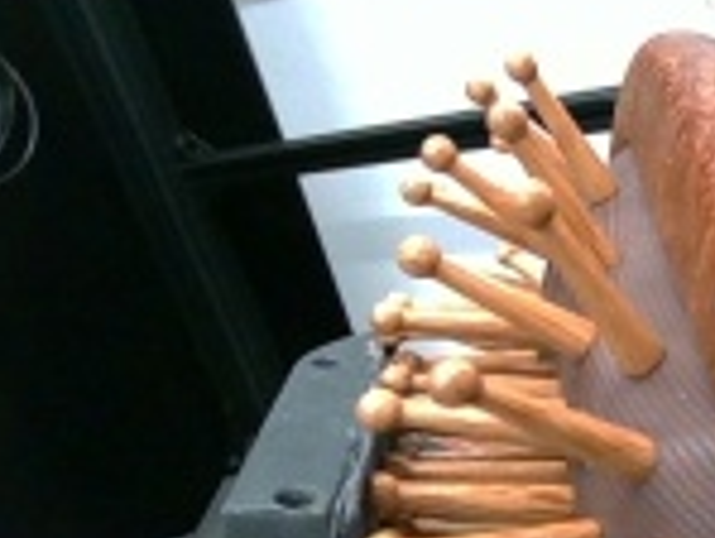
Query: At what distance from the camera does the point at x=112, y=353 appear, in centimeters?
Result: From the lens, the point at x=112, y=353 is about 158.7 cm away.
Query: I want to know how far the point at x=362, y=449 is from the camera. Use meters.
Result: The estimated depth of the point at x=362, y=449 from the camera is 0.091 m.
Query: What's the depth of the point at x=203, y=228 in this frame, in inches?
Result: In this image, the depth of the point at x=203, y=228 is roughly 59.7 in.
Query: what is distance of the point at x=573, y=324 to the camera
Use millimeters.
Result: The point at x=573, y=324 appears at a camera distance of 97 mm.
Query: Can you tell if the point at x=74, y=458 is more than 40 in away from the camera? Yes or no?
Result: yes
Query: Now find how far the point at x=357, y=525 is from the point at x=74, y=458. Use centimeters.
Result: The distance from the point at x=74, y=458 to the point at x=357, y=525 is 154.2 cm.
